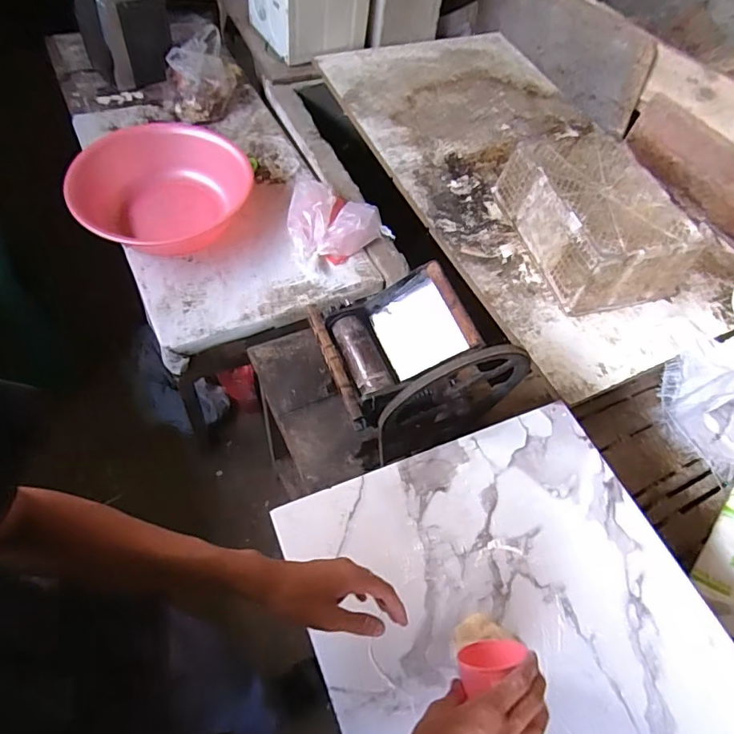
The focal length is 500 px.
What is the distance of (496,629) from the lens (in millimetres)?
606

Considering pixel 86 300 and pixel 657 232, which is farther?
pixel 86 300

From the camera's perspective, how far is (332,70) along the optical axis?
65.25 inches

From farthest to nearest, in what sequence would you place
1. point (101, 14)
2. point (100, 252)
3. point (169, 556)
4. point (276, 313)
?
1. point (100, 252)
2. point (101, 14)
3. point (276, 313)
4. point (169, 556)

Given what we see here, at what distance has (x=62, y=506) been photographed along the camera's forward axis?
0.414 metres

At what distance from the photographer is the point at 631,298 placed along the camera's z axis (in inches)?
49.48

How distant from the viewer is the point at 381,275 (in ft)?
4.095

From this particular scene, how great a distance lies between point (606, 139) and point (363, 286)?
2.603 ft

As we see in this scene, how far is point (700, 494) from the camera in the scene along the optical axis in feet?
3.881

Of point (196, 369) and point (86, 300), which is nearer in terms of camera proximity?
point (196, 369)

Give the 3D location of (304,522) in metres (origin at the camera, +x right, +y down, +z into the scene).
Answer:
(-0.084, 0.212, 0.675)

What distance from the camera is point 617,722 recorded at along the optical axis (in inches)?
22.76

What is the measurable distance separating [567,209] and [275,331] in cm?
74.8

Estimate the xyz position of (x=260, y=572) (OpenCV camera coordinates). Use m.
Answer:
(-0.098, 0.189, 0.456)

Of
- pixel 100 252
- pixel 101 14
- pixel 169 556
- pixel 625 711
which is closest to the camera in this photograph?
pixel 169 556

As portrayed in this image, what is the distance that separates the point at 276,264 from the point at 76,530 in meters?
0.887

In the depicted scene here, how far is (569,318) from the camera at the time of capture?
1.211 m

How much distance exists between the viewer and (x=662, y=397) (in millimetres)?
1240

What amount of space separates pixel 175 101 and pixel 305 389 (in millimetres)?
1054

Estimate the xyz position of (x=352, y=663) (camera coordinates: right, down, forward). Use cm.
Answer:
(-1.7, 34.8, 58.5)

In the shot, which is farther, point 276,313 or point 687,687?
point 276,313

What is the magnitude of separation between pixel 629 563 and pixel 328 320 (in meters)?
0.574

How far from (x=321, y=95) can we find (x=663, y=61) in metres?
1.030
